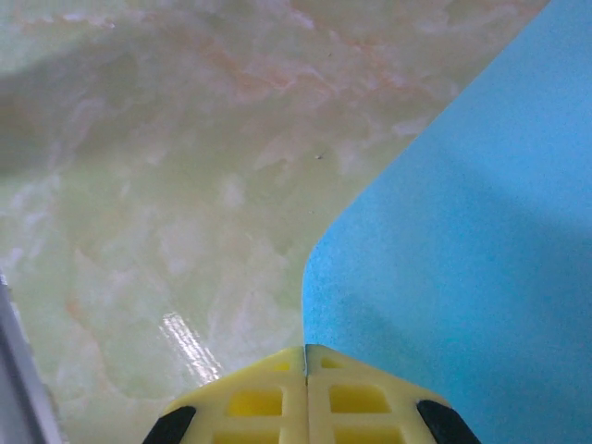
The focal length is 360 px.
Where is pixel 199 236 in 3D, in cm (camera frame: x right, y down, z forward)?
(-4.2, 0.6, 15.2)

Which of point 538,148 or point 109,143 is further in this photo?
point 109,143

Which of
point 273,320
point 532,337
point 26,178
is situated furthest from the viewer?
point 26,178

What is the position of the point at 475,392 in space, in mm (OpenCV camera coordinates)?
(53, 51, 107)

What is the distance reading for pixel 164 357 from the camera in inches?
5.42

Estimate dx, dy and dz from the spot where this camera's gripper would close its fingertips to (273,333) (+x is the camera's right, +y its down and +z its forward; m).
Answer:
(-0.011, 0.004, 0.039)

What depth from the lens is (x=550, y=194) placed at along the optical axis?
0.12 meters

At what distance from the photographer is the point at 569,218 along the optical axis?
114 mm

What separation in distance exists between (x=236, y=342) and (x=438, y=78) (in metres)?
0.14

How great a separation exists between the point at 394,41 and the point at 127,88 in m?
0.14

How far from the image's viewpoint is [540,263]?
11.2 cm

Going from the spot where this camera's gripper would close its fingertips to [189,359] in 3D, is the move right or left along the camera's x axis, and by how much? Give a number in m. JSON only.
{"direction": "left", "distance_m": 0.043}

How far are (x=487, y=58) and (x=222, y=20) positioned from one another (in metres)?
0.14

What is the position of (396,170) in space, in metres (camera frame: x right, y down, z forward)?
(0.038, -0.020, 0.140)

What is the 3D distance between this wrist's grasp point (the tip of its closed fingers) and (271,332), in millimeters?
41

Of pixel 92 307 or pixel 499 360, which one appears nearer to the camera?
pixel 499 360

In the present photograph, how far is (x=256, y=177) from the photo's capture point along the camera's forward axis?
0.16 metres

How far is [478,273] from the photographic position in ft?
0.38

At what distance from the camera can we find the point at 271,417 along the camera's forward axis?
0.06m

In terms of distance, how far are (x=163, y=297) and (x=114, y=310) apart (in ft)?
0.08

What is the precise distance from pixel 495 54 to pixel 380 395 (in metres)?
0.15

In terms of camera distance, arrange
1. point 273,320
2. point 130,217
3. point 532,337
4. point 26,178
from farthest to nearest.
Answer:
point 26,178
point 130,217
point 273,320
point 532,337

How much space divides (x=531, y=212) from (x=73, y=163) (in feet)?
0.67

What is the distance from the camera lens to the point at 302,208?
0.478ft

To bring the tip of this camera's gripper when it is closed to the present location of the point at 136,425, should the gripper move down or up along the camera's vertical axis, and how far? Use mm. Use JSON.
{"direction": "down", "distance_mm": 38}

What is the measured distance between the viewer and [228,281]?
0.14m

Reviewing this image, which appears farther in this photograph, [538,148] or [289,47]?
[289,47]
